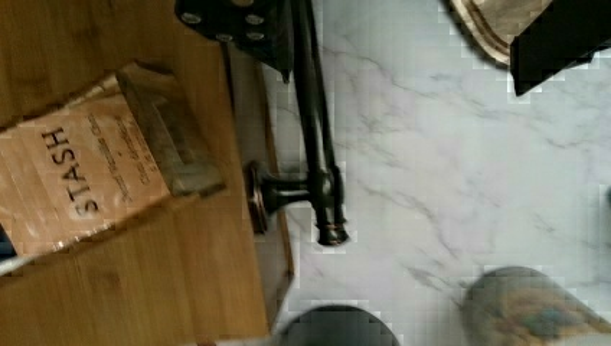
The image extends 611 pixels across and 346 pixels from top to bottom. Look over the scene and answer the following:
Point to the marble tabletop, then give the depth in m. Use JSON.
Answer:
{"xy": [461, 180], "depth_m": 0.393}

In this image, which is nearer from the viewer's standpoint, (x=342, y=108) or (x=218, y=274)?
(x=218, y=274)

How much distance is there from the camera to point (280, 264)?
13.93 inches

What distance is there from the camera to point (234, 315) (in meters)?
0.29

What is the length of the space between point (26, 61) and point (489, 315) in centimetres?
37.7

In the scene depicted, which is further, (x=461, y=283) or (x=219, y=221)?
(x=461, y=283)

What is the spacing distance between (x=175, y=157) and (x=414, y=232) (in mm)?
247

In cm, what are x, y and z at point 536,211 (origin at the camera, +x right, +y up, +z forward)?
(19.6, -3.7, 38.9)

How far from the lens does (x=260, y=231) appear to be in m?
0.30

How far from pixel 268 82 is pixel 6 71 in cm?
19.5

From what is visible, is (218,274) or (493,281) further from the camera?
(493,281)

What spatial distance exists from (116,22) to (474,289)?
1.162 ft

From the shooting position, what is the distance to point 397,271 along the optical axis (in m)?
0.41

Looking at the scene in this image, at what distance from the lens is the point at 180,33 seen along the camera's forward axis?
275mm

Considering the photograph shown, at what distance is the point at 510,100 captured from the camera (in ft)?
1.25

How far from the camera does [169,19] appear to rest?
0.27 meters

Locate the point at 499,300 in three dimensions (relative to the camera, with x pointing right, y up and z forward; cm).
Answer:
(14.9, -10.5, 35.4)

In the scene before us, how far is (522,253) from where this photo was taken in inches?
15.52
